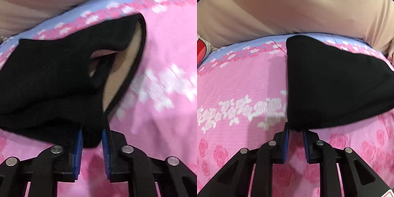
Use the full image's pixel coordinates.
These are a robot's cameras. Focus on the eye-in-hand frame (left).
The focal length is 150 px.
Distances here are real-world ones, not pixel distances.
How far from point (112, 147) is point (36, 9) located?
57.5cm

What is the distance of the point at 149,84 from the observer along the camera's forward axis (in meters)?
0.18

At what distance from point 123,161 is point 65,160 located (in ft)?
0.10

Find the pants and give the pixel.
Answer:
(57, 89)

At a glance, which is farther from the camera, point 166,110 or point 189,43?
point 189,43

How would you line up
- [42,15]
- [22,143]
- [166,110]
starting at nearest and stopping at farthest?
[166,110] → [22,143] → [42,15]

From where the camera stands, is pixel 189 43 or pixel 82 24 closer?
pixel 189 43

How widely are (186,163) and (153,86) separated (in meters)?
0.10

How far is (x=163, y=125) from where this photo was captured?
0.14 metres

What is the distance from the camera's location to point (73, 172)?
6.8 centimetres

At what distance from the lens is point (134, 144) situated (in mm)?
146

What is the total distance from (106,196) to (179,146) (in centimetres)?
8.5

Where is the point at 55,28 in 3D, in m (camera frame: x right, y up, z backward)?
(-0.142, 0.232, -0.448)

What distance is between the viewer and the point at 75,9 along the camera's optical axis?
0.47 meters

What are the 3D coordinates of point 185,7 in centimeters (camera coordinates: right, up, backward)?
(18.8, 18.3, -23.1)

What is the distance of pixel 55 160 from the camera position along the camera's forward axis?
0.07 metres

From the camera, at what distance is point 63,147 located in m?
0.08

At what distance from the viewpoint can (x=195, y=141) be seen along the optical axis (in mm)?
116
